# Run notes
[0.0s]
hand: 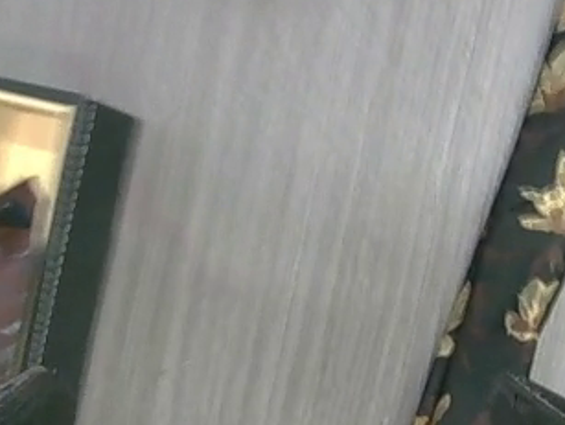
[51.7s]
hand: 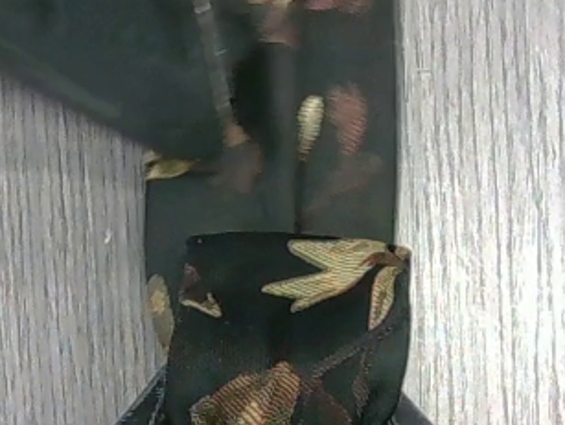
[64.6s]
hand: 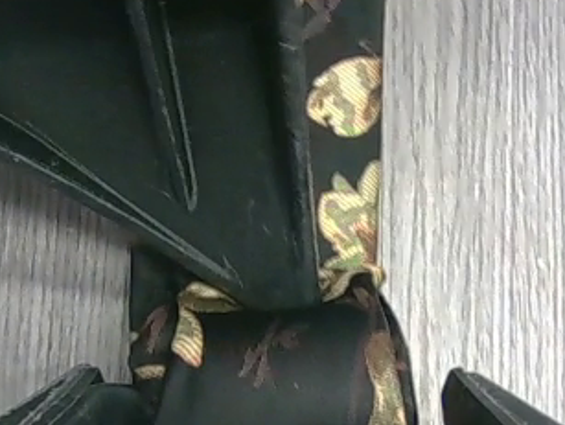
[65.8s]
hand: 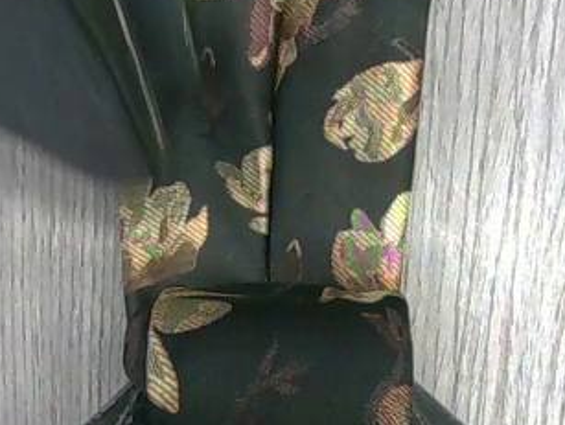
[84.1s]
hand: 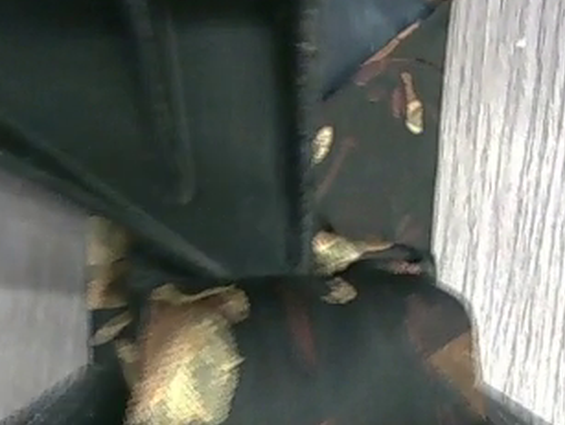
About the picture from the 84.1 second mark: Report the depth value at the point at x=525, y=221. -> 17.5cm.
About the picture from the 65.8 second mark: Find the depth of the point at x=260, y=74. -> 13.8cm.
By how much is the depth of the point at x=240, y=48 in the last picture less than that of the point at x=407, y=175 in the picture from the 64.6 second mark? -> 7.3cm.
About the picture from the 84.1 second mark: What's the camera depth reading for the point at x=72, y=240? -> 16.2cm.
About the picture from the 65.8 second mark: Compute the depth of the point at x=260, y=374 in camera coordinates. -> 10.7cm.
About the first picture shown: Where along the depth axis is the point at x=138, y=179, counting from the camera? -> 33.2cm.
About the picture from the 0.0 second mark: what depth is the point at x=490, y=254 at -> 27.9cm.
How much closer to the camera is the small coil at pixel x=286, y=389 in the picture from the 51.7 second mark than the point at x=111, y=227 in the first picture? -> 22.6cm.
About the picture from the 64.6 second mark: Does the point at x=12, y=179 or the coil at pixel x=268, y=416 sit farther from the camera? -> The point at x=12, y=179.
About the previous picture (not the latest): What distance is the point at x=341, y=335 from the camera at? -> 11.0cm.
